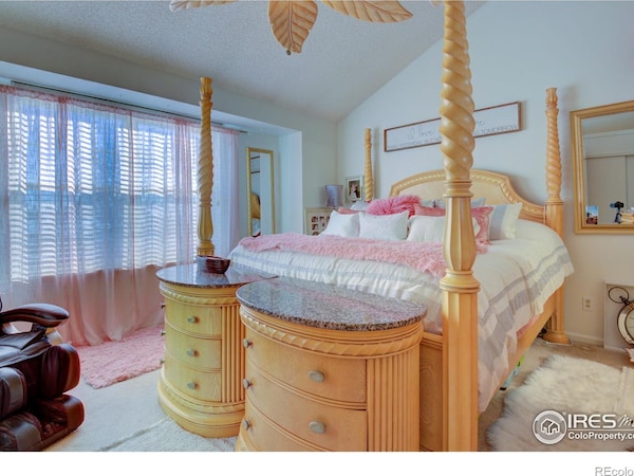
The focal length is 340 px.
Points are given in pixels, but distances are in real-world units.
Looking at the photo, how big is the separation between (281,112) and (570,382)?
3441mm

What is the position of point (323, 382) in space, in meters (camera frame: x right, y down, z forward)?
(0.02, 0.45, 1.06)

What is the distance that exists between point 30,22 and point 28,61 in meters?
0.24

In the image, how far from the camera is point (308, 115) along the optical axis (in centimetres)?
405

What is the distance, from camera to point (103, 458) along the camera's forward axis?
108 cm

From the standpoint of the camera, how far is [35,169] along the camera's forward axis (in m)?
2.62

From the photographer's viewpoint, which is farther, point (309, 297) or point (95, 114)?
point (95, 114)

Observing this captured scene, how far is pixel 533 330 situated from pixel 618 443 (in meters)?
0.58

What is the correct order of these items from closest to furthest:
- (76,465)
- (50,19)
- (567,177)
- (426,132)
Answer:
(76,465)
(50,19)
(567,177)
(426,132)

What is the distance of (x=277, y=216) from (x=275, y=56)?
181cm

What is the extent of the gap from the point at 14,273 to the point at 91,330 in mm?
693

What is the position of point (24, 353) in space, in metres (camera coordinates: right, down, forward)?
(-1.35, 0.54, 1.59)

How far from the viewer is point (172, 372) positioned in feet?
5.97

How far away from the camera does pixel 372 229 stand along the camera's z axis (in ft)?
8.56

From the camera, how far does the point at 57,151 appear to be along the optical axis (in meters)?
2.70

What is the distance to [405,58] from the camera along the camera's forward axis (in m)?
3.53

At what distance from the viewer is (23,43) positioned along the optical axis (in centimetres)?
224

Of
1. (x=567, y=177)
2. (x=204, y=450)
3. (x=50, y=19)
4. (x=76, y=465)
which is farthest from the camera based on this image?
(x=567, y=177)

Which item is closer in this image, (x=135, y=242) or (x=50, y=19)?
(x=50, y=19)

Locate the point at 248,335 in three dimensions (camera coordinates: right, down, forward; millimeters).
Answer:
(-270, 389, 1351)

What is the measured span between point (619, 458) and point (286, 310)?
3.35ft

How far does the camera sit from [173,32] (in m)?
2.51

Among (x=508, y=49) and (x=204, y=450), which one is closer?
(x=204, y=450)
